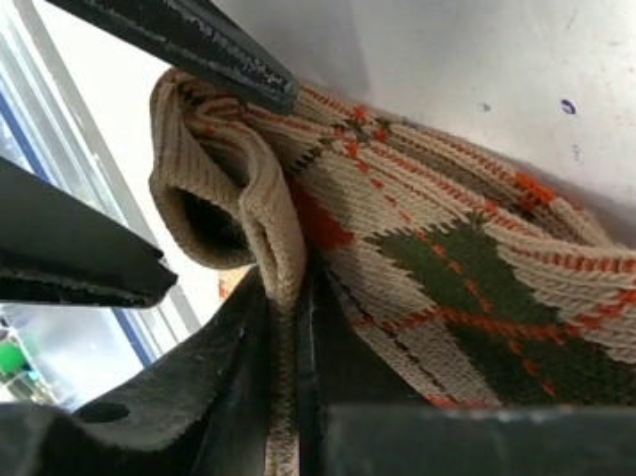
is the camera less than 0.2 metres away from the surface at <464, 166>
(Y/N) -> Y
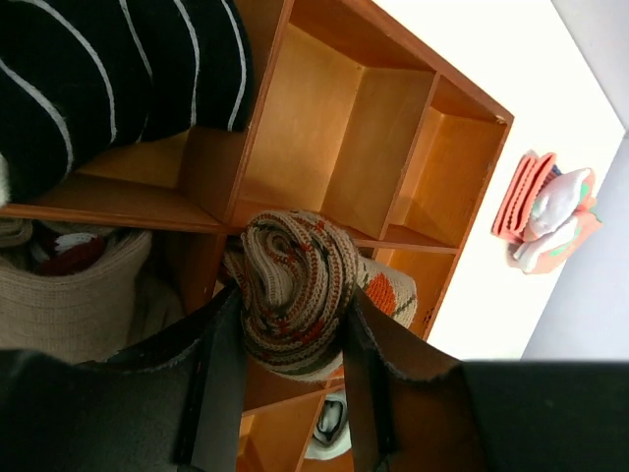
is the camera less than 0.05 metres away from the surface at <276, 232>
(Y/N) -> N
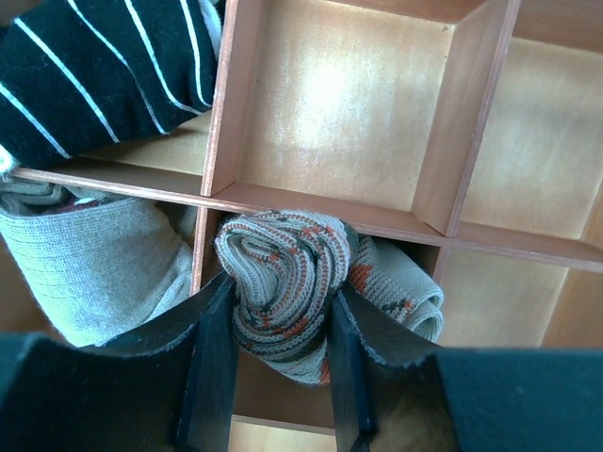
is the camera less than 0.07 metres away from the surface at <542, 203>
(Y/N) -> N
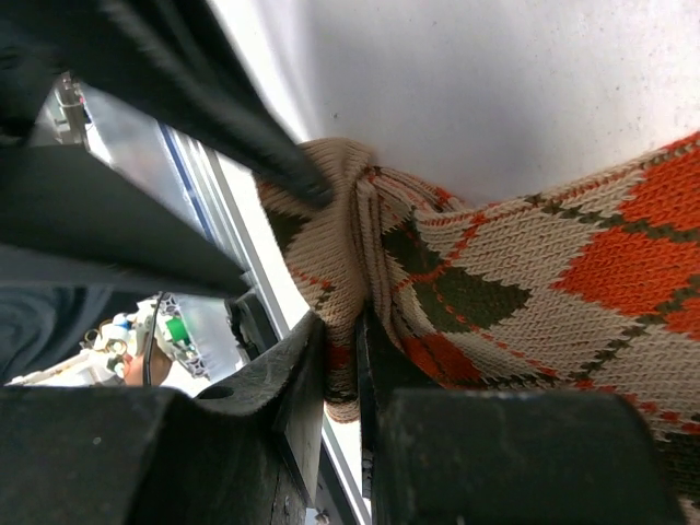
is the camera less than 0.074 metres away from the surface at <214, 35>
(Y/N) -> N
